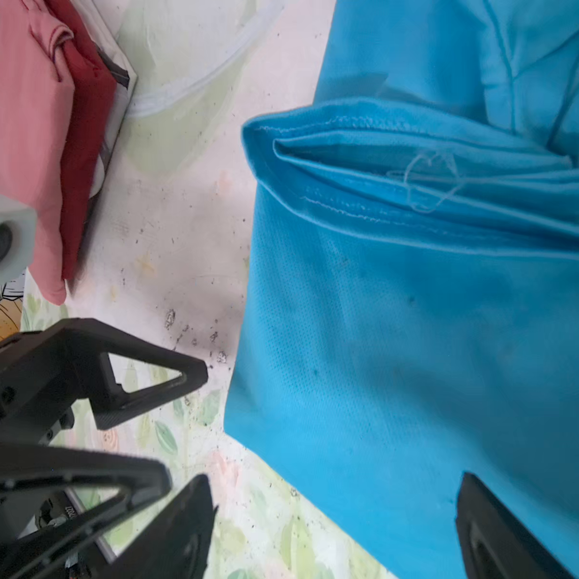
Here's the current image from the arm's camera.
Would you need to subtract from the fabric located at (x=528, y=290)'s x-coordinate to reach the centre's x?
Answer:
yes
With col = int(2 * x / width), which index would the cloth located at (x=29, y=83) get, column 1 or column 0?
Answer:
column 0
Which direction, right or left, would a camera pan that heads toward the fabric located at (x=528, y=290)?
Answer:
right
